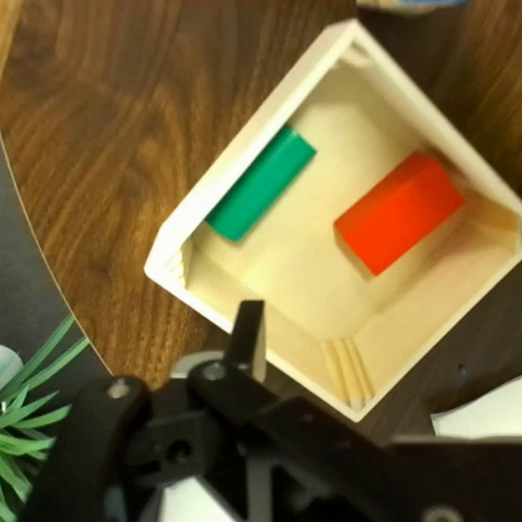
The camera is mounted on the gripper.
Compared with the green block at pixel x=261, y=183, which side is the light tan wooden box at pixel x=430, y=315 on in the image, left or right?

Right

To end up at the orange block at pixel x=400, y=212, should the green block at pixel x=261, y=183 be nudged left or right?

Right

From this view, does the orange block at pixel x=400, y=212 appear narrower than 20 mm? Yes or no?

No

